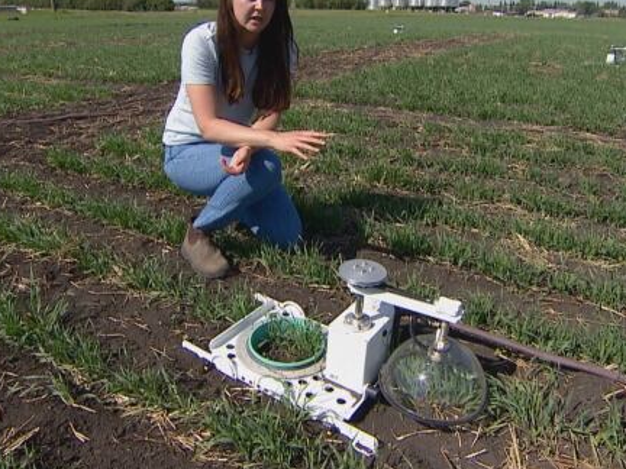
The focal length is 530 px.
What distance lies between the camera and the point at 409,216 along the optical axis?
4.26 metres

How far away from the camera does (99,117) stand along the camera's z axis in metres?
7.69

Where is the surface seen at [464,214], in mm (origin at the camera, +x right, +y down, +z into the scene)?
(1211, -161, 4198)

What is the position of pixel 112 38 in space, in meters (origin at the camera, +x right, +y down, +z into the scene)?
(-9.30, -9.13, 24.17)

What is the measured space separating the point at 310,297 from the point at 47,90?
848cm

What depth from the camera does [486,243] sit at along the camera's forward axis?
12.7ft

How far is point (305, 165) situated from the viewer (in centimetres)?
553

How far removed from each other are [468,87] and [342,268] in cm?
936

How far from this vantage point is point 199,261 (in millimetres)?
3310

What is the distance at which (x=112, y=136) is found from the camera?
6.16 m

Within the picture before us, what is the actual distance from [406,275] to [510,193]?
191 cm

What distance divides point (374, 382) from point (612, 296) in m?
1.68

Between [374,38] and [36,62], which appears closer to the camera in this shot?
[36,62]

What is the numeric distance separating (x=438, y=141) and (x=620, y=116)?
3.54 metres

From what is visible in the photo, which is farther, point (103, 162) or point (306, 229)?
point (103, 162)

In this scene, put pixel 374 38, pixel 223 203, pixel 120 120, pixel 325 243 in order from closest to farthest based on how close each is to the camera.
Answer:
pixel 223 203, pixel 325 243, pixel 120 120, pixel 374 38

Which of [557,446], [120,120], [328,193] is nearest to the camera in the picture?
[557,446]

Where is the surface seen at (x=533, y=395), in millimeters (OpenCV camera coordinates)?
(939, 683, 2262)

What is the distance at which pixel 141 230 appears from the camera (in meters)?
3.86

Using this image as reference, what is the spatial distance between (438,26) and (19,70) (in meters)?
35.1

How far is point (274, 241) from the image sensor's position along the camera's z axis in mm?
3562

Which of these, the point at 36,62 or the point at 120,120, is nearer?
the point at 120,120

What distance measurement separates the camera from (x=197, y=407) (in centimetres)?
221
